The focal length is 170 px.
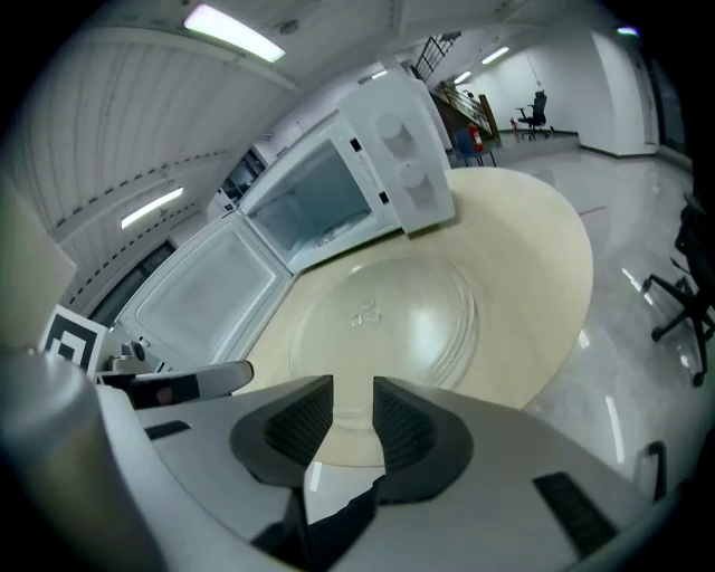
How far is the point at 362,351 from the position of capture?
198 millimetres

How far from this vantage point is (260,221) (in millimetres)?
409

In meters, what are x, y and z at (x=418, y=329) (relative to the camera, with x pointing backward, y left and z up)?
(-0.179, -0.071, -0.038)

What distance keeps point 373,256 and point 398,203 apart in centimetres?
11.4

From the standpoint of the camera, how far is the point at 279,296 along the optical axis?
43.1cm

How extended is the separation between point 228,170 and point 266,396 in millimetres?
4827

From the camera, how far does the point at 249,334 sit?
0.350m

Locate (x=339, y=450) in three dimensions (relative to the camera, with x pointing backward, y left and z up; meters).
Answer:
(-0.126, 0.014, -0.147)

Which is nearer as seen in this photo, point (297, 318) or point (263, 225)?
point (297, 318)

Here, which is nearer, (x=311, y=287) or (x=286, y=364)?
(x=286, y=364)

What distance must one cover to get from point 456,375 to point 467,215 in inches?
11.51

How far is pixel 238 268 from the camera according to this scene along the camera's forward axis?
360 mm

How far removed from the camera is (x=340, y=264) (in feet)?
1.302

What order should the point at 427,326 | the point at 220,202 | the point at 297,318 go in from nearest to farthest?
the point at 427,326 < the point at 297,318 < the point at 220,202

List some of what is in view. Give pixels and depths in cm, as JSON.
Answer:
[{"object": "plate", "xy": [385, 324], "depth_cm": 20.7}]

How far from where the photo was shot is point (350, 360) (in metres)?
0.198

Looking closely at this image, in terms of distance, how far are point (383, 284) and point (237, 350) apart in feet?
1.108

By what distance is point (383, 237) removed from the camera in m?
0.374
